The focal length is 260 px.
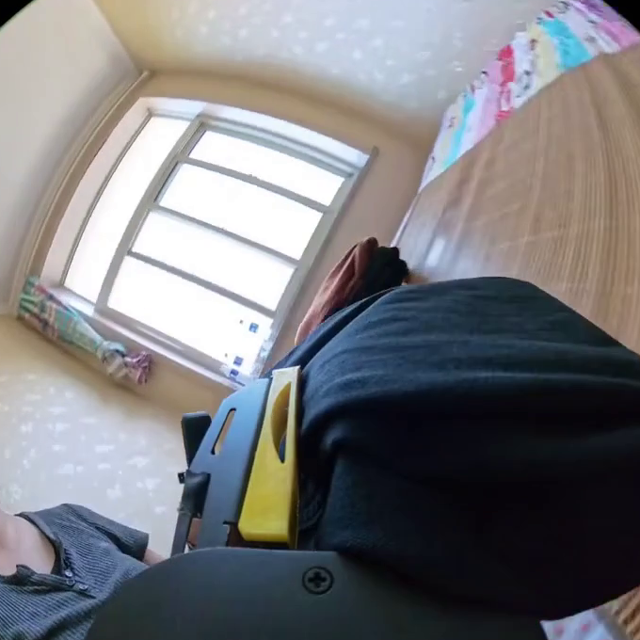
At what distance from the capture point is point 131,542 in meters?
0.256

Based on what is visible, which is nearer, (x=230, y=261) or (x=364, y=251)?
(x=364, y=251)

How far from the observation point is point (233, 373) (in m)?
1.578

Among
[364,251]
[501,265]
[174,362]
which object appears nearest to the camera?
[501,265]

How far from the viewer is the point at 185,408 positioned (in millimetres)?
1471

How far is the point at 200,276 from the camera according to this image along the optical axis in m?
1.709

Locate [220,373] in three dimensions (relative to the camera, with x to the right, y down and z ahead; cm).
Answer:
(-63.3, 32.0, 158.5)

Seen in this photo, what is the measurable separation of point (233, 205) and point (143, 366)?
1212 millimetres

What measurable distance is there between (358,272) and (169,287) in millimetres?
1482

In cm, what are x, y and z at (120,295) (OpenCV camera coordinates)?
(-145.0, -25.1, 164.7)

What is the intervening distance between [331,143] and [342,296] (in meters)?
1.491

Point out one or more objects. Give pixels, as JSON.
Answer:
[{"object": "black pants", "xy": [506, 425]}, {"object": "window", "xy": [213, 227]}]

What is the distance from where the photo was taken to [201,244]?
1720 millimetres

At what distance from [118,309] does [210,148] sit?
137.6cm

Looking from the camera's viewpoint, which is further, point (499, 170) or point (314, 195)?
point (314, 195)

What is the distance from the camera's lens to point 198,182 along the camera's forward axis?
173.7 cm

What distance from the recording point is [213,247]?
172.4cm

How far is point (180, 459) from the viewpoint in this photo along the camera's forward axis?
1.062 m
